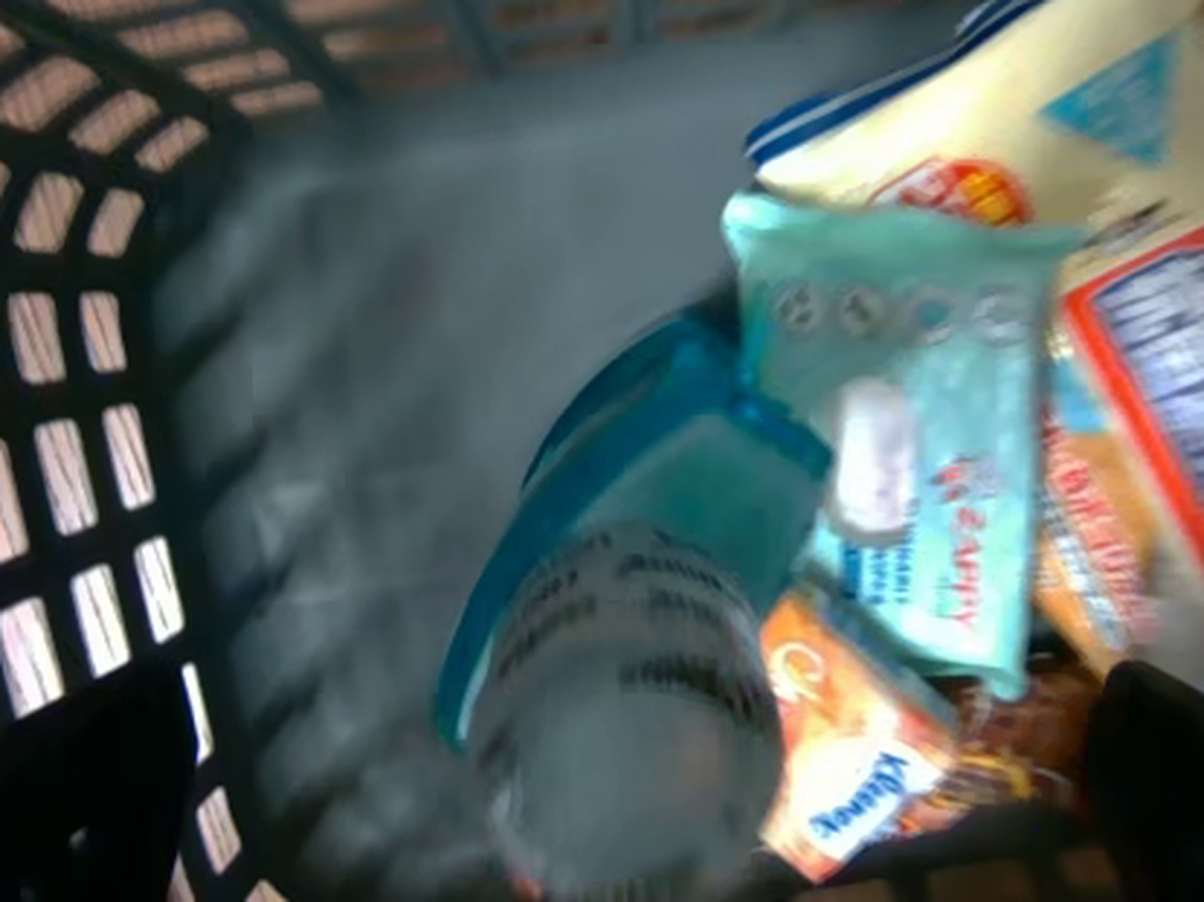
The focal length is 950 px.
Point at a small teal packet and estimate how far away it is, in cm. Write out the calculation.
Position in the image: (892, 294)
Endpoints: (854, 599), (904, 211)
Size in the image = √((904 − 854)² + (599 − 211)²) = 391 px
True size ≈ 9.7 cm
Distance = focal length × true size ÷ size in the image = 950 × 9.7 ÷ 391 = 23.6 cm
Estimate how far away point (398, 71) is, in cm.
22.3
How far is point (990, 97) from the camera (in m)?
0.23
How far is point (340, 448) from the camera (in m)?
0.26
